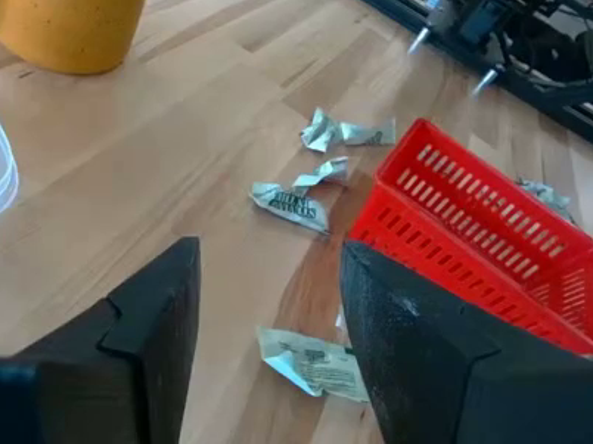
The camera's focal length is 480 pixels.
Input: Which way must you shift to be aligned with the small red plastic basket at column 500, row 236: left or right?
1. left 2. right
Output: 2
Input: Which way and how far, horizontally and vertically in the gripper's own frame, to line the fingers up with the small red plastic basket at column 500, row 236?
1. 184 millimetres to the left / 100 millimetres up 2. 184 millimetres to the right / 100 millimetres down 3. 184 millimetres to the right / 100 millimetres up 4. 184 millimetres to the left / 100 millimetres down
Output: 2
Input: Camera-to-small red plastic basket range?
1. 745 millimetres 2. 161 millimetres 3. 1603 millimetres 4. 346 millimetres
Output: 4
